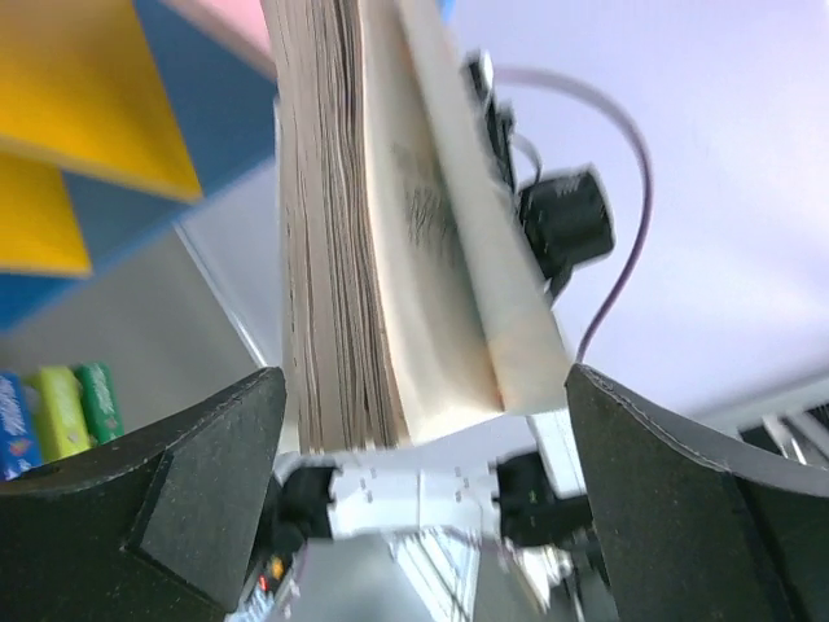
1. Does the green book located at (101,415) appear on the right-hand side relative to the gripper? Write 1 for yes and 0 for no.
0
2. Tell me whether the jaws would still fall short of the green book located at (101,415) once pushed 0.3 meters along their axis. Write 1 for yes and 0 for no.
0
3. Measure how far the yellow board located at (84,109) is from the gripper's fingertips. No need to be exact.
0.32 meters.
